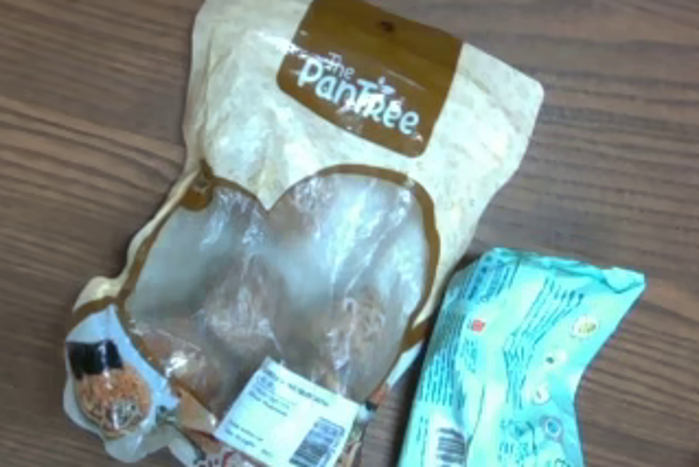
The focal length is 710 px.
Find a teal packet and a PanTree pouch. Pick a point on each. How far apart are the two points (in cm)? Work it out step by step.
Teal packet: pixel (535, 308), depth ≈ 29.0 cm
PanTree pouch: pixel (360, 121), depth ≈ 29.2 cm
Difference across the image ≈ 10.4 cm
Depth difference = 29.2 - 29.0 = 0.2 cm
Total distance = sqrt(difference across the image^2 + depth difference^2) = sqrt(10.4^2 + 0.2^2) = 10.4 cm
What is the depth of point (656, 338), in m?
0.330
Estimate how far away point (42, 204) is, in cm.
30.8
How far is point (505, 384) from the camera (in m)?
0.293
